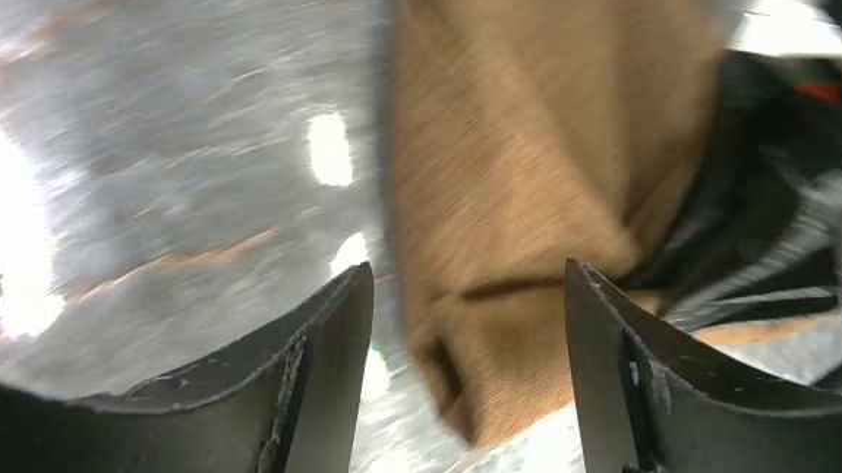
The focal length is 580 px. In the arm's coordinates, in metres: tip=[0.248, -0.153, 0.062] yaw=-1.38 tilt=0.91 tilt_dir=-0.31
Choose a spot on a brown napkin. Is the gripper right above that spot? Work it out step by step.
Brown napkin: at (555, 49)
Spot straight below the gripper: (389, 247)
Error right in the image ≈ 0.065 m
Error up in the image ≈ 0.069 m
Image right, in the arm's axes = (cos(yaw), sin(yaw)) = (cos(-1.38), sin(-1.38)) = (0.190, -0.982)
Image up, in the arm's axes = (-sin(yaw), cos(yaw)) = (0.982, 0.190)
Move = error right × image right + error up × image up = 0.065 × (0.190, -0.982) + 0.069 × (0.982, 0.190) = (0.080, -0.051) m
Target = tip + move = (0.248, -0.153) + (0.080, -0.051) = (0.328, -0.204) m
Distance to move = √(0.080² + (-0.051)²) = 0.095 m
Lined up (within 0.02 m)? 0.095 ≥ 0.02, so no
